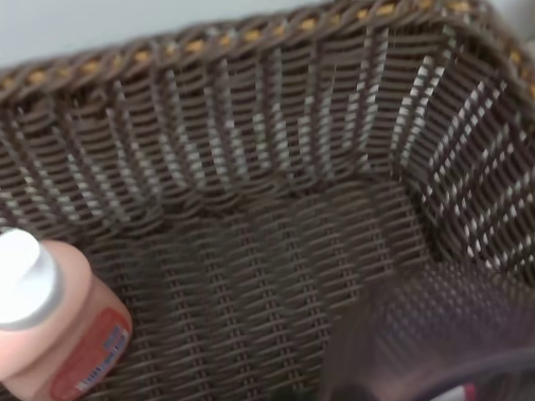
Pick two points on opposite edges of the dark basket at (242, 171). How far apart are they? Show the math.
True span ≈ 16.6 cm
Opposite edges: (225, 23), (308, 389)
Span in the image = √((308 − 225)² + (389 − 23)²) = 375 px
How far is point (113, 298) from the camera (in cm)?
26.4
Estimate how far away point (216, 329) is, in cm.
30.8
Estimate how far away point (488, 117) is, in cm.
28.8
